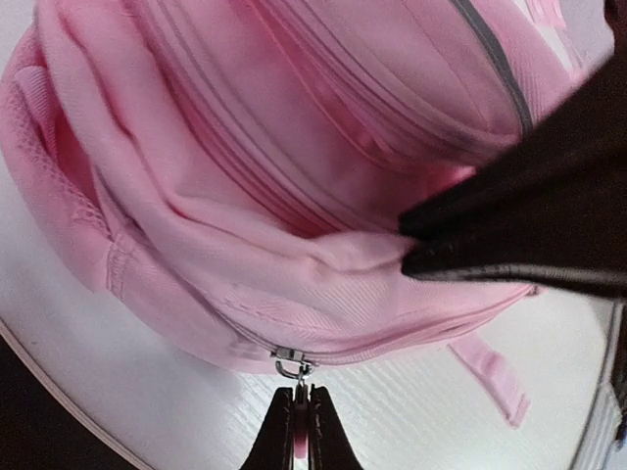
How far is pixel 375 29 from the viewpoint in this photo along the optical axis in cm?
8.6

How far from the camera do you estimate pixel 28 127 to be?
0.096 meters

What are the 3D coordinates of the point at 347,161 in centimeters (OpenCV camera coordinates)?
(1.3, -2.0, 9.7)

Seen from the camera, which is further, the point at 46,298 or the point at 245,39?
the point at 46,298

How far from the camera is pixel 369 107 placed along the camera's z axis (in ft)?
0.298

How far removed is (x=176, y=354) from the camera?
5.16 inches

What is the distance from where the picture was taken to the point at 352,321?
87mm

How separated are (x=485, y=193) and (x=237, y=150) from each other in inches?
2.60

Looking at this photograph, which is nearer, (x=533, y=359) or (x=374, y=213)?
(x=374, y=213)

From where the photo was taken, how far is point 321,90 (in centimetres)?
9.3

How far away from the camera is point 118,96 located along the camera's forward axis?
0.288ft

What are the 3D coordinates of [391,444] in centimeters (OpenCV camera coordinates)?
(4.8, 11.9, 15.4)

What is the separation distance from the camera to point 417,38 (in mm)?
89

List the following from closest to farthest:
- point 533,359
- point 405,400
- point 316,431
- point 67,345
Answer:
point 316,431
point 67,345
point 405,400
point 533,359

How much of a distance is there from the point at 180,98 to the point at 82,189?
0.048m

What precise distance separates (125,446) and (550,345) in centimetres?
32.4

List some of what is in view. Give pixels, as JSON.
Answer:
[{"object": "zip", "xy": [411, 338]}, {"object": "metal slider", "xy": [292, 360]}]

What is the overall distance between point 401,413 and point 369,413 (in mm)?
21
